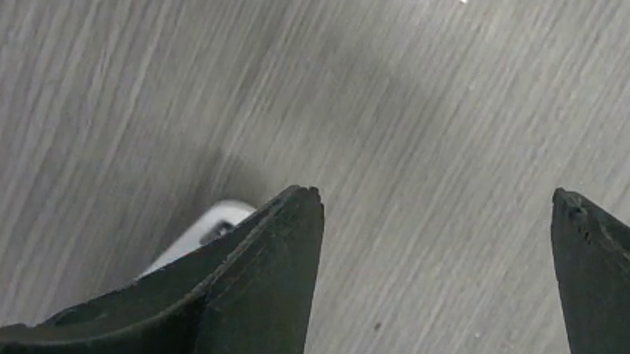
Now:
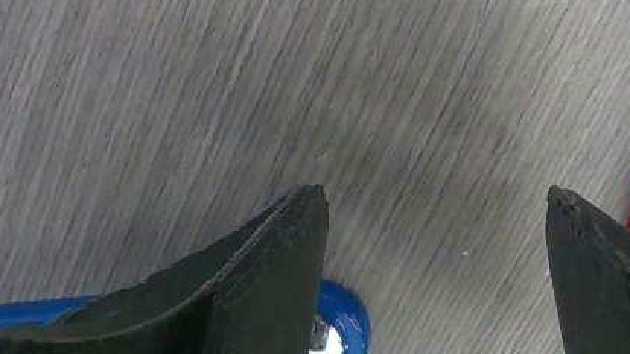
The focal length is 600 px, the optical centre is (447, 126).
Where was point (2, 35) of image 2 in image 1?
out of view
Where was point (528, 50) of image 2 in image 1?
out of view
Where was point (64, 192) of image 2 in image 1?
out of view
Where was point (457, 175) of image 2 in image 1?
out of view
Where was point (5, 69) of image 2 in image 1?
out of view
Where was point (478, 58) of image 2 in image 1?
out of view
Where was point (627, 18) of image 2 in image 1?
out of view
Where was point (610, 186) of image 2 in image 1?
out of view
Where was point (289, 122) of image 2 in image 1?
out of view
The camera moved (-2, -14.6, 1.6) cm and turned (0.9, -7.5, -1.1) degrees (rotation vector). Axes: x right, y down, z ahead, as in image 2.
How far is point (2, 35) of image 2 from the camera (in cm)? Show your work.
Same point in image 1: out of view, so can't triangulate
Depth ~ 15.3 cm
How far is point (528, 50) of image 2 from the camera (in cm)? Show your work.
Same point in image 1: out of view, so can't triangulate
Depth ~ 16.2 cm
